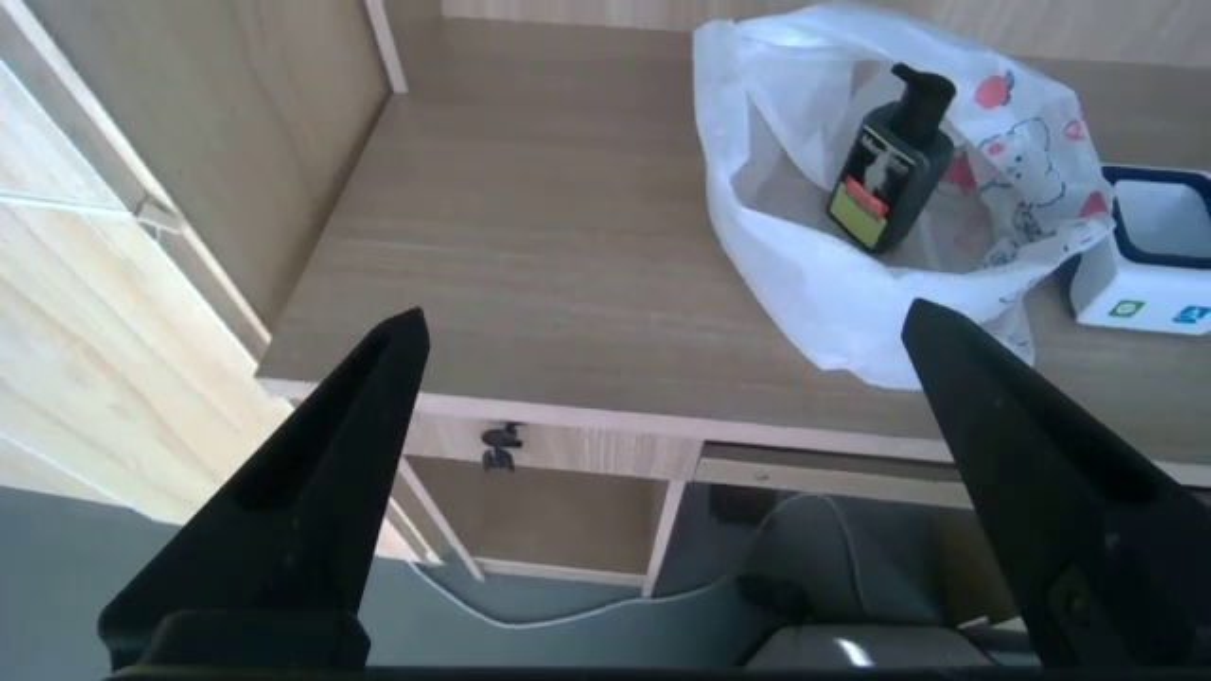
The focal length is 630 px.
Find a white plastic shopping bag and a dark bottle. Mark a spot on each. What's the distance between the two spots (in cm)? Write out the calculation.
White plastic shopping bag: pixel (791, 69), depth: about 45.8 cm
Dark bottle: pixel (897, 161), depth: about 42.2 cm
Offset in the image plane: about 10.1 cm
Depth offset = 45.8 - 42.2 = 3.6 cm
Distance = sqrt(offset in the image plane^2 + depth offset^2) = sqrt(10.1^2 + 3.6^2) = 10.7 cm
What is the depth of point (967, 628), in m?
0.94
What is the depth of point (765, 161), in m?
0.50
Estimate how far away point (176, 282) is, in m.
0.40
